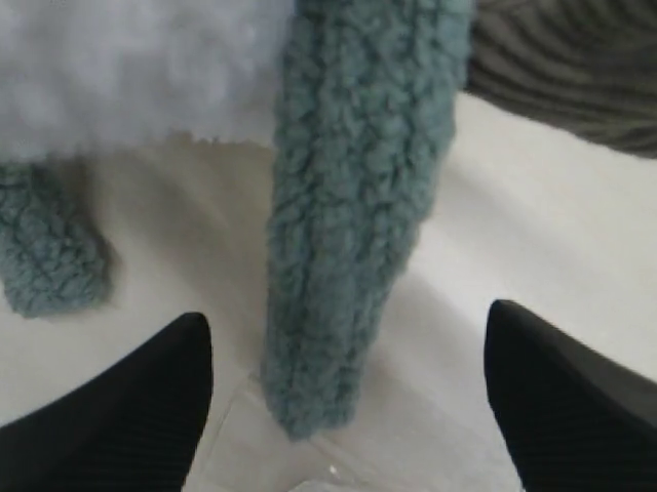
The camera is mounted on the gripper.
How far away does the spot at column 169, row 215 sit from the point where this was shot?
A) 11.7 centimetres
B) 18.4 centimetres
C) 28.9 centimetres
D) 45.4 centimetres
B) 18.4 centimetres
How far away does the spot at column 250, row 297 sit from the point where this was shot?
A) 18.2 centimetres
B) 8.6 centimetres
A) 18.2 centimetres
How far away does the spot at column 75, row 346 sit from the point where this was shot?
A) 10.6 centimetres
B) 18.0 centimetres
B) 18.0 centimetres
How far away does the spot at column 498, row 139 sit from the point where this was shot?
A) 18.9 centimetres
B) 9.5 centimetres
A) 18.9 centimetres
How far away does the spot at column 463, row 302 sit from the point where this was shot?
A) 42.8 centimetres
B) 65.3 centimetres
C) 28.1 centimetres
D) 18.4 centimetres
D) 18.4 centimetres
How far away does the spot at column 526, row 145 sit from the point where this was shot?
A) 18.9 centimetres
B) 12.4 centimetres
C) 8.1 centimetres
A) 18.9 centimetres
